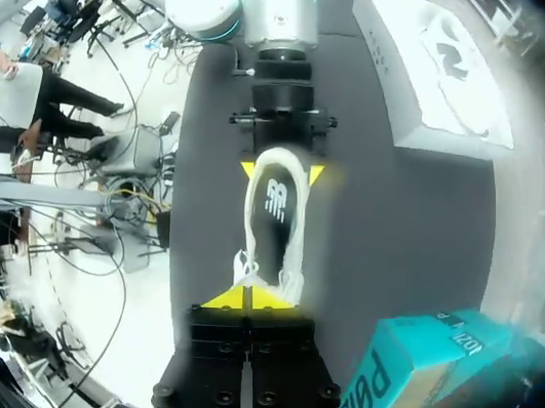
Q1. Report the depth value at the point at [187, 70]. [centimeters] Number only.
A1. 122.9

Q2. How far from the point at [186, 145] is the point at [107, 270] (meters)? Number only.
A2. 1.496

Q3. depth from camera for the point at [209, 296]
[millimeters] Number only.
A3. 358

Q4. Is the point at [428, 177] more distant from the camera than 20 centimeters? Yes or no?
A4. Yes

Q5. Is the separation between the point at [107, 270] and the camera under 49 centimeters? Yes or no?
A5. No

